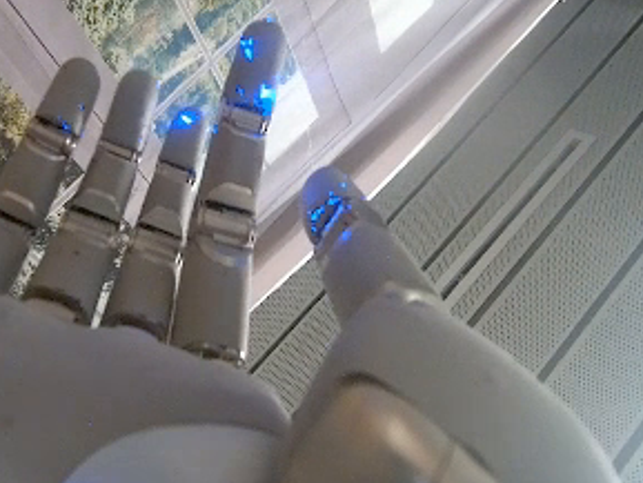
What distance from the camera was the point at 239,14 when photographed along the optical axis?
2.062 feet

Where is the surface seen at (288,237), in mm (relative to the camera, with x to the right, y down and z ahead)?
(-63, -8, 840)

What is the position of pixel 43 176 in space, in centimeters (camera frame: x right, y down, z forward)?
(-6.5, -1.4, 10.5)

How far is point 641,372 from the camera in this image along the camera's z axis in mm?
1324

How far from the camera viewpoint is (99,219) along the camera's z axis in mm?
115

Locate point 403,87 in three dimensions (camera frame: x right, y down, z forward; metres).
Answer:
(0.134, -0.251, 0.913)

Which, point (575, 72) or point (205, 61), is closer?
point (205, 61)

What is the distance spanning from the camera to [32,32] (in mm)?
464

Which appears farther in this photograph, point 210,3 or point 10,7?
point 210,3

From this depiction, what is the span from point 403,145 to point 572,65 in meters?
1.229

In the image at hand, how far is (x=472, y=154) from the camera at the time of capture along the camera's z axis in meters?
1.755

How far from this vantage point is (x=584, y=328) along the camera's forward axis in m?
1.400

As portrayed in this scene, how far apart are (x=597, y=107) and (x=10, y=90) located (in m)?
1.755

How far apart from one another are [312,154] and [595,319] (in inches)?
36.29

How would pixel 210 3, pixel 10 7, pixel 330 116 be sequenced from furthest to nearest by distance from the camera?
pixel 330 116 → pixel 210 3 → pixel 10 7

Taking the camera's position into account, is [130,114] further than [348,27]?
No

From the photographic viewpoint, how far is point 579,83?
183.0 centimetres

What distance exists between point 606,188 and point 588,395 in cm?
57.3

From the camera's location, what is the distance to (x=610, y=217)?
60.91 inches

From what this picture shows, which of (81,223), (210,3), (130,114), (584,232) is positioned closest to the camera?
(81,223)

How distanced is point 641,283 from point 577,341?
213 mm

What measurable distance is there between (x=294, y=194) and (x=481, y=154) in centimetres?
107.3

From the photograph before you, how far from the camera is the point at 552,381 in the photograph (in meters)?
1.343
